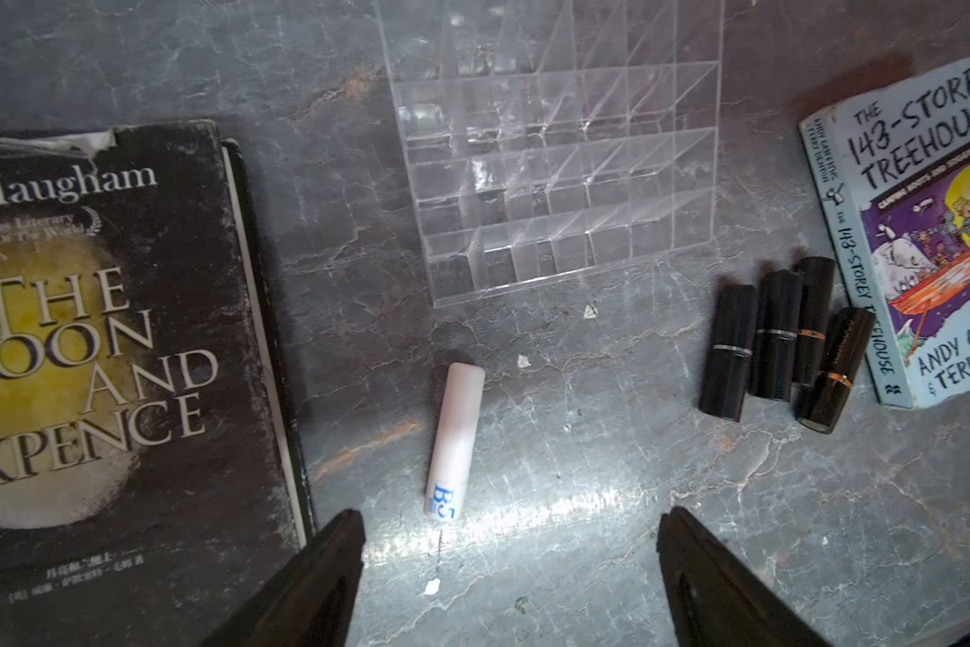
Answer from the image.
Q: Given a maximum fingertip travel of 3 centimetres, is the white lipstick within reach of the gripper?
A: no
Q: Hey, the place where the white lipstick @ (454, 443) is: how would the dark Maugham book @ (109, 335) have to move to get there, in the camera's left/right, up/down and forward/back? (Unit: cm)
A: 13.1 centimetres to the right; 4.9 centimetres down; 3.1 centimetres forward
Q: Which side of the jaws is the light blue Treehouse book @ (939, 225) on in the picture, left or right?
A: right
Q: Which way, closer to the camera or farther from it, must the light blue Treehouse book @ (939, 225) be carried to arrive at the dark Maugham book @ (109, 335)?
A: closer
